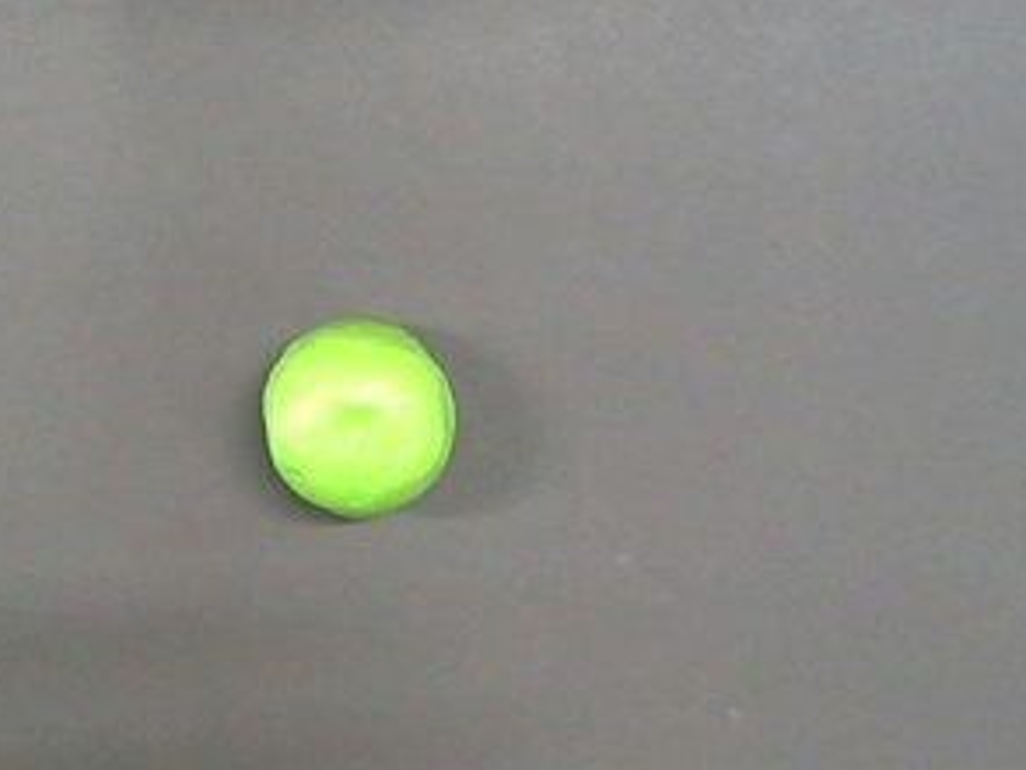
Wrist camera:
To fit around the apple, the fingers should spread 7.6 cm.
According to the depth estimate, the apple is 51.2 cm from the camera.
